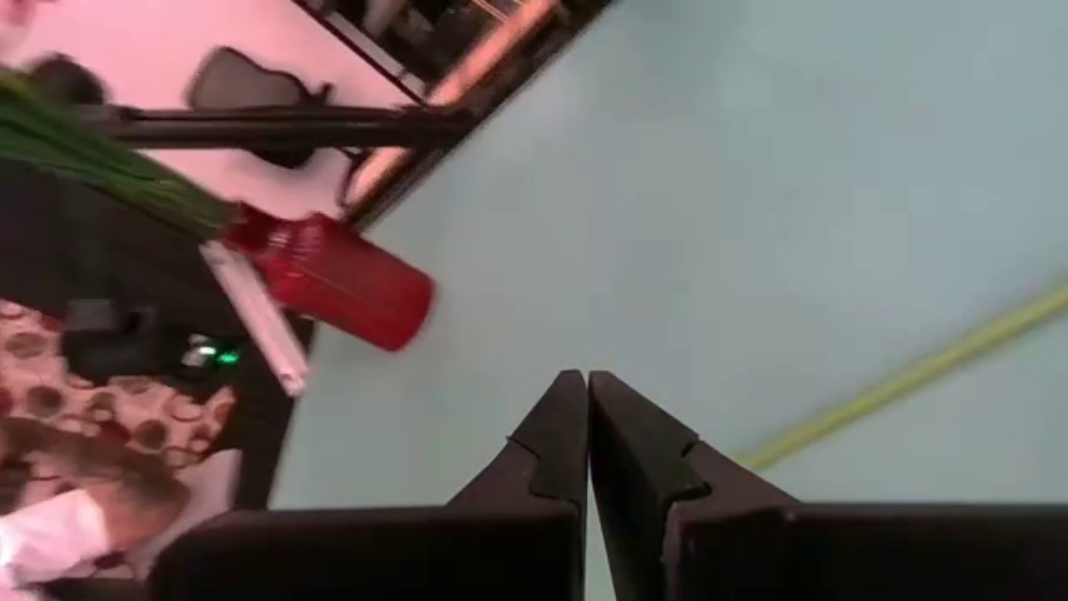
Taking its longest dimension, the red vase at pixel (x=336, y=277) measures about 118 millimetres.
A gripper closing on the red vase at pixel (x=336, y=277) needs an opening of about 54 millimetres.
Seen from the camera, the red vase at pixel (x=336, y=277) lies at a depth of 309 millimetres.
